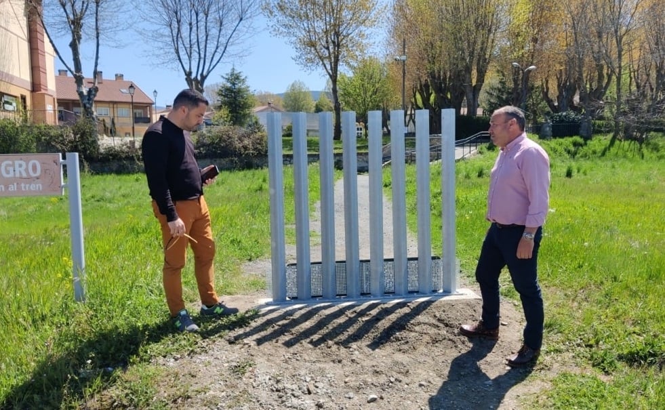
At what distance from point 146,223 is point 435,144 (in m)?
15.9

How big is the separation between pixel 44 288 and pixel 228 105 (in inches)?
1895

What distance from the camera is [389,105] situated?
58.0 m

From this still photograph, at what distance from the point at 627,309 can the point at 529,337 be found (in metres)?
1.47

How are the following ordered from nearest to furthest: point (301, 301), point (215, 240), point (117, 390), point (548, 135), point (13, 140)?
1. point (117, 390)
2. point (301, 301)
3. point (215, 240)
4. point (13, 140)
5. point (548, 135)

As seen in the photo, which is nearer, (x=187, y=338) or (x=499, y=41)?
(x=187, y=338)

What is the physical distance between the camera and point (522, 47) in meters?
32.2

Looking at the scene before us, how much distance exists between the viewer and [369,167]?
4867 mm

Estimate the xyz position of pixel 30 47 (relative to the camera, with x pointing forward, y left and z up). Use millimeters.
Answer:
(35594, 21780, 11329)

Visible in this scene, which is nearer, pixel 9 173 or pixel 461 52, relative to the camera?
pixel 9 173

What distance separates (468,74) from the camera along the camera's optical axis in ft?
105

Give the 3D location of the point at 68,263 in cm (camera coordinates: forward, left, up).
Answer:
(565, 302, -67)

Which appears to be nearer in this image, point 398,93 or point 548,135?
point 548,135

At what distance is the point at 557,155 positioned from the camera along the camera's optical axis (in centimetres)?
2419

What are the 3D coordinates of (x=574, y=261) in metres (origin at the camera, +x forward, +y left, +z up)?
(6.02, -2.95, -0.69)

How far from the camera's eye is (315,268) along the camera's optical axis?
16.3 ft

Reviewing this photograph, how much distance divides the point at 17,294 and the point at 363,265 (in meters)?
3.25

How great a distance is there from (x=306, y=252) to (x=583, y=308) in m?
2.67

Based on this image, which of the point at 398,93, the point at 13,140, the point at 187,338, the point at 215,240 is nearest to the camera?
the point at 187,338

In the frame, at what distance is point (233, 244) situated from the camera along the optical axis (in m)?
7.58

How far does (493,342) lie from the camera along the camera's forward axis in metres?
4.03

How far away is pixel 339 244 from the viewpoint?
8.80m

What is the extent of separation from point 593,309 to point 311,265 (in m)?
2.68
